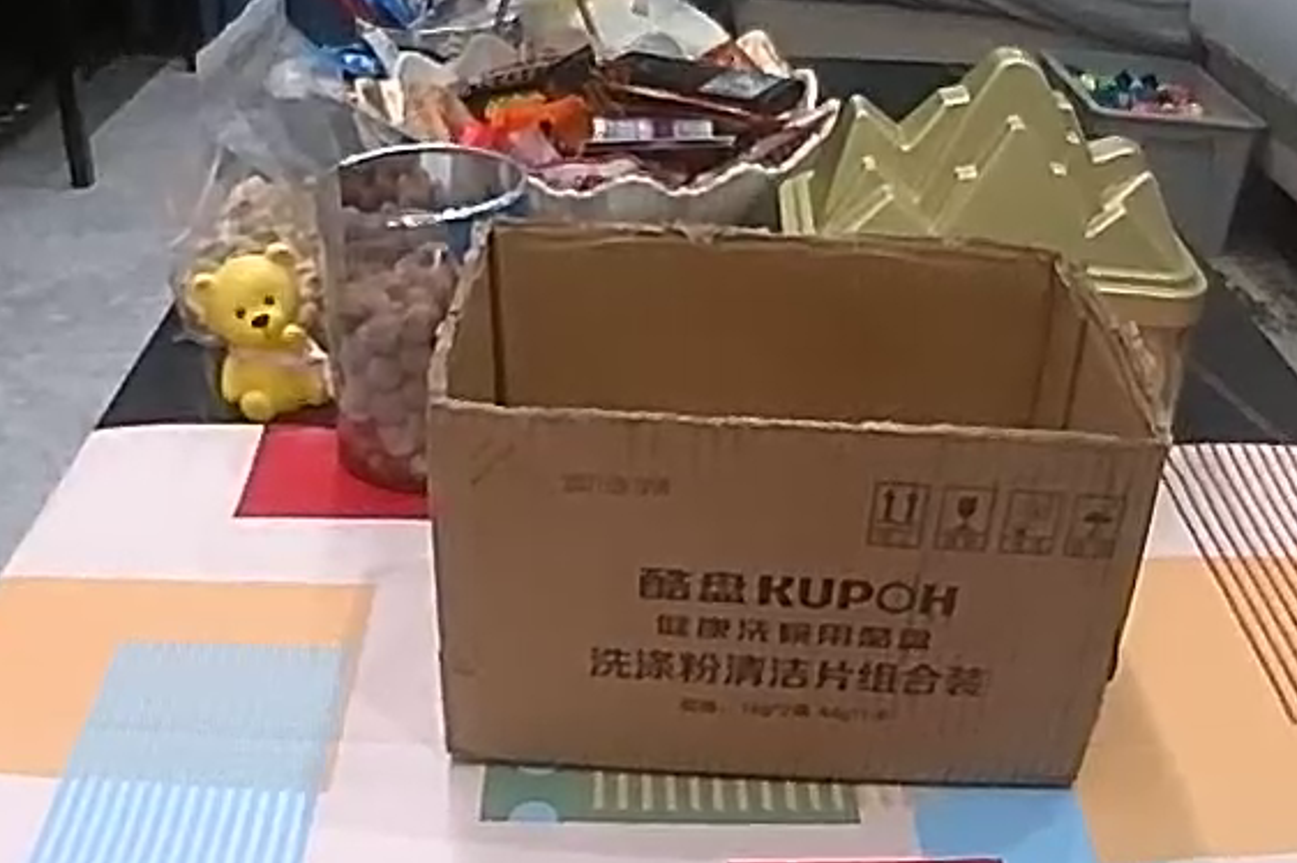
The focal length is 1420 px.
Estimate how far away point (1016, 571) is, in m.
0.434
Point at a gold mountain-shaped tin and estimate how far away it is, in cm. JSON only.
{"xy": [993, 160], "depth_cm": 61.8}
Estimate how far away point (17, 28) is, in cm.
216.0
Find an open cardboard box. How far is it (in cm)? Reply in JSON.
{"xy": [785, 518], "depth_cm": 43.5}
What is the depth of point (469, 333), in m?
0.494
